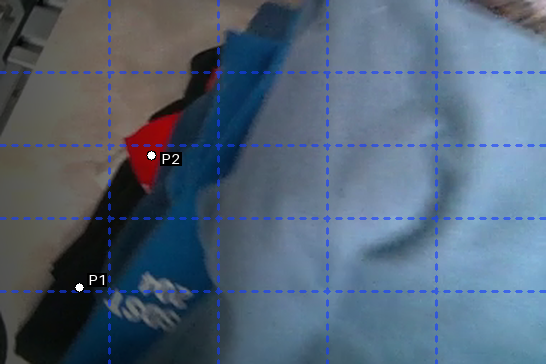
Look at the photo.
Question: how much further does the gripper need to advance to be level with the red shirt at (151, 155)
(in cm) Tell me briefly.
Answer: 14.1 centimeters in the pointing direction.

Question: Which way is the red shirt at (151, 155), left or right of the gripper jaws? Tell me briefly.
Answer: Left, I think.

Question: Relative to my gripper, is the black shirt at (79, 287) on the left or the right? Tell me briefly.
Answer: Left for the black shirt at (79, 287).

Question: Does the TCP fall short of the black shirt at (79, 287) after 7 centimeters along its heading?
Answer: yep

